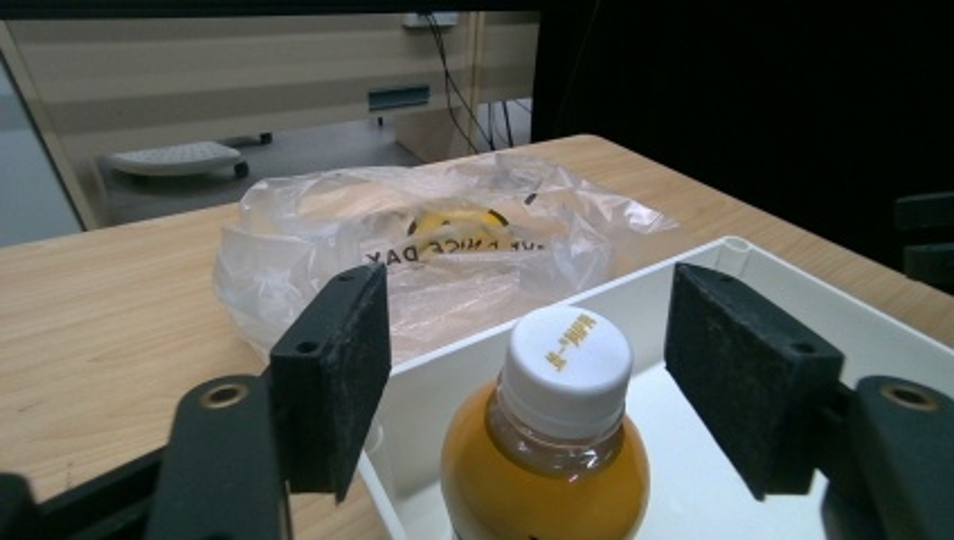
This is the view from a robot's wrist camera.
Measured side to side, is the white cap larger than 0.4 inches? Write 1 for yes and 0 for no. 1
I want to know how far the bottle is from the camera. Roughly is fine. ~4 inches.
